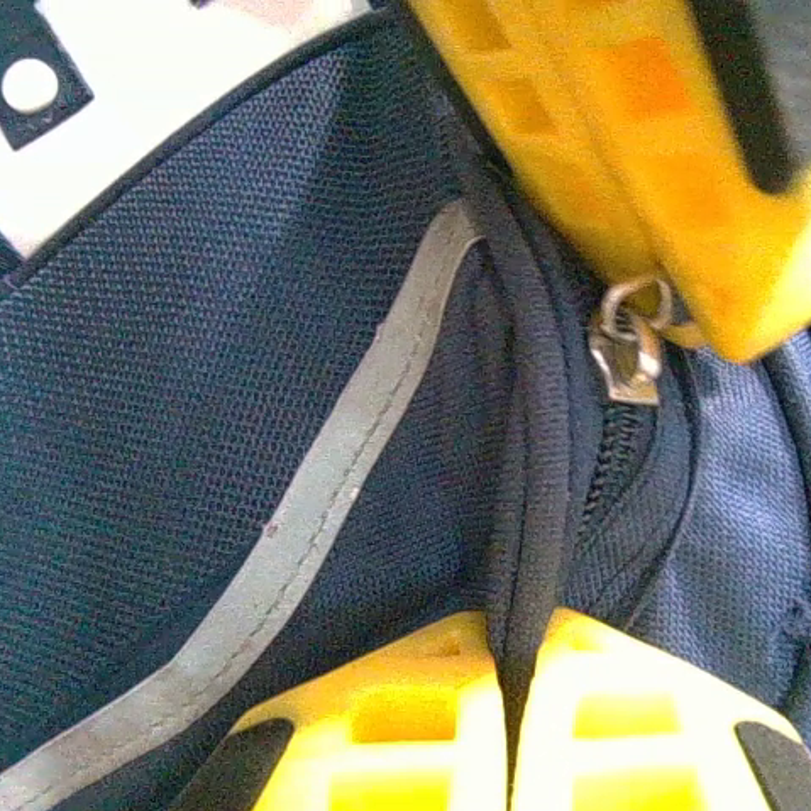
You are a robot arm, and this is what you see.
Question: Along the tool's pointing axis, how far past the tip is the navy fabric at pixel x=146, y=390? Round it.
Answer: Around 0.03 m forward.

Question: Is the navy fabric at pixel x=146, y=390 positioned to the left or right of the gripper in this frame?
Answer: From what I can see, left.

